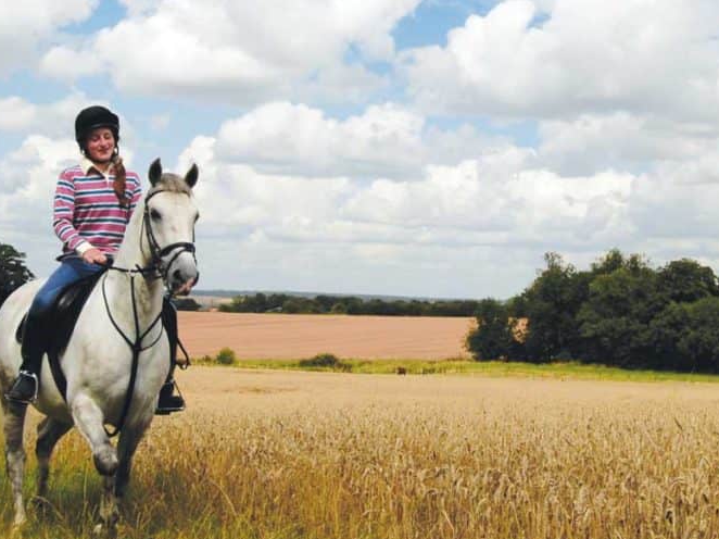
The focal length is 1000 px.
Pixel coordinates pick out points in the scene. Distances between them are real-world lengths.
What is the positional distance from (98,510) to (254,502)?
1.37 metres

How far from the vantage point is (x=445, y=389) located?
170 feet

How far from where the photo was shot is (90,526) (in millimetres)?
8396

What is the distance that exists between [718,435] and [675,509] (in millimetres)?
6557

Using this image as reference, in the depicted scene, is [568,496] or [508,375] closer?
[568,496]

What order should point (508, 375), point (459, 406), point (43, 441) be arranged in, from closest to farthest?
point (43, 441)
point (459, 406)
point (508, 375)

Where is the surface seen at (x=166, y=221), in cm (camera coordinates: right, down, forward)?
(-138, -34, 712)

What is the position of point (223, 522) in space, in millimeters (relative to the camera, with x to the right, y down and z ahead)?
(-1117, 2066, 8231)

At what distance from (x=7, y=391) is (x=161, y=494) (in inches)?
82.0

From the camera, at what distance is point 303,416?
50.1 ft

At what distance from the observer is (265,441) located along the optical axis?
1180 cm

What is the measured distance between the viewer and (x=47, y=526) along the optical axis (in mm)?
7953

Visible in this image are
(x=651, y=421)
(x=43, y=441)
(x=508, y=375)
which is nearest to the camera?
(x=43, y=441)

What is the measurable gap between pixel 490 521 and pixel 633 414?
12.3m

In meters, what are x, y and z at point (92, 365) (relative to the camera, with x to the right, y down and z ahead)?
(-2.09, 0.75, 7.84)

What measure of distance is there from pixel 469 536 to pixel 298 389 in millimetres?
40752

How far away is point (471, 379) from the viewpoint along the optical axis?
208 ft

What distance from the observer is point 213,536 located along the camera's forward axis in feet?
24.6

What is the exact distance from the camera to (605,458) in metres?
10.1

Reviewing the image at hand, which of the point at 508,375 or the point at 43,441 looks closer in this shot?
the point at 43,441

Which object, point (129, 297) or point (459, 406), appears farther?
point (459, 406)

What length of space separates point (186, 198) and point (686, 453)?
622 centimetres

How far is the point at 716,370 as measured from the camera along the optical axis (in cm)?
7953
